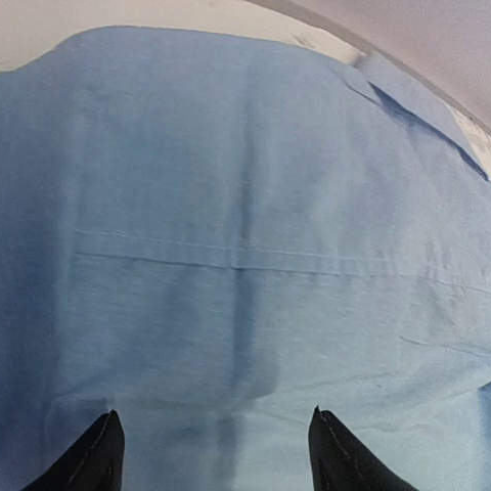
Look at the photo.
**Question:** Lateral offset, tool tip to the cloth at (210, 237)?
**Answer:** Left by 0.2 centimetres.

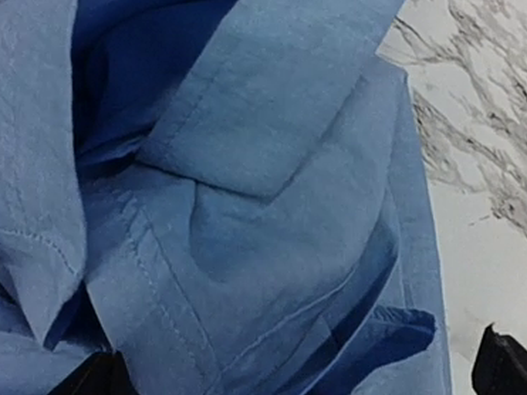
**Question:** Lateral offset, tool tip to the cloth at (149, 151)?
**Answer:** Left by 4.4 centimetres.

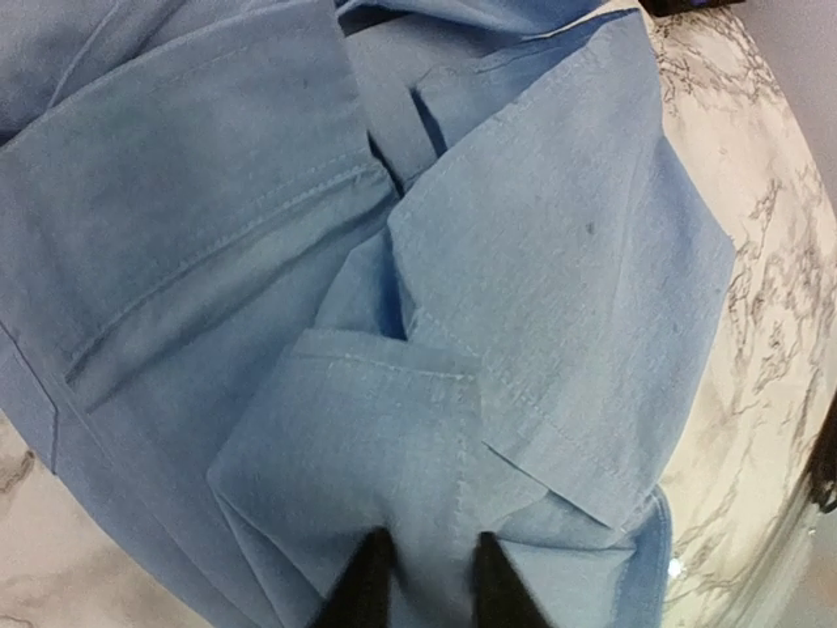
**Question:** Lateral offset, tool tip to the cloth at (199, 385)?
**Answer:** Left by 6.5 centimetres.

